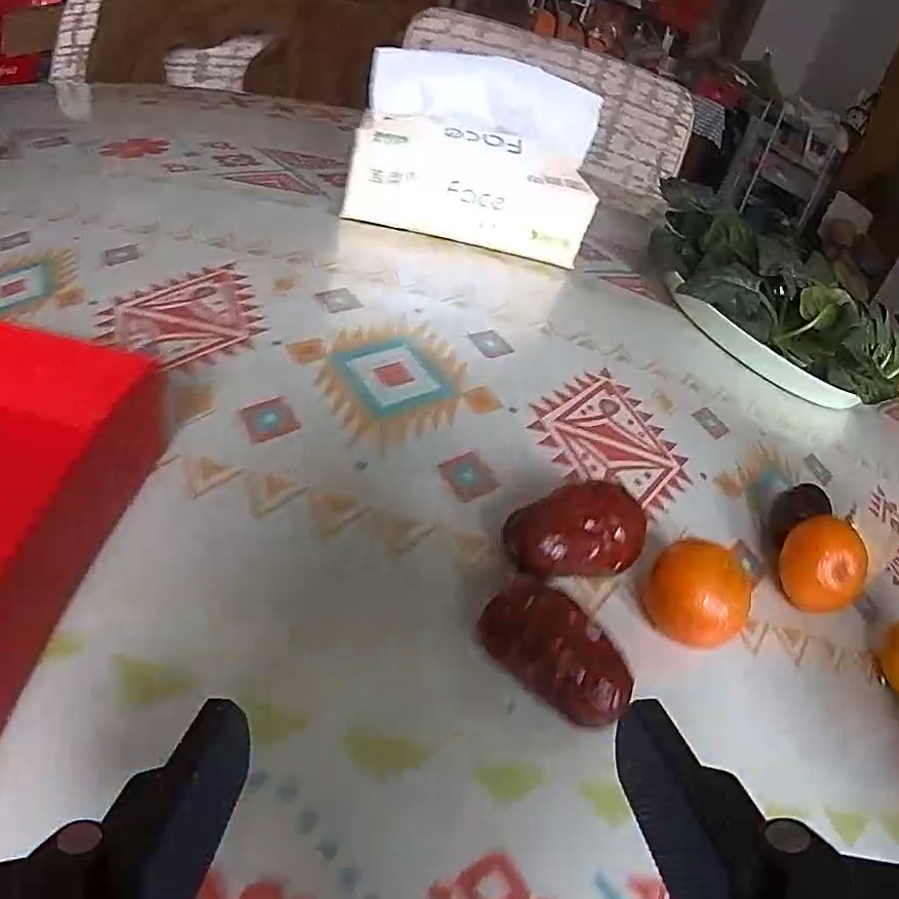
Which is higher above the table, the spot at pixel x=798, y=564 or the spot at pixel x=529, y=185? The spot at pixel x=529, y=185.
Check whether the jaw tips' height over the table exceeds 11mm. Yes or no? Yes.
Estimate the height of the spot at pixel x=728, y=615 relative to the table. Roughly 21mm.
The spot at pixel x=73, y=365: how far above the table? Roughly 29mm.
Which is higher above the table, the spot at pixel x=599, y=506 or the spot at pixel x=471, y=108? The spot at pixel x=471, y=108.
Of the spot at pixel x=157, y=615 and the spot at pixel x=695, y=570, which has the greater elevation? The spot at pixel x=695, y=570.
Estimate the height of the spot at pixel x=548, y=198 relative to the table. Roughly 43mm.
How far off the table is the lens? Roughly 145mm.
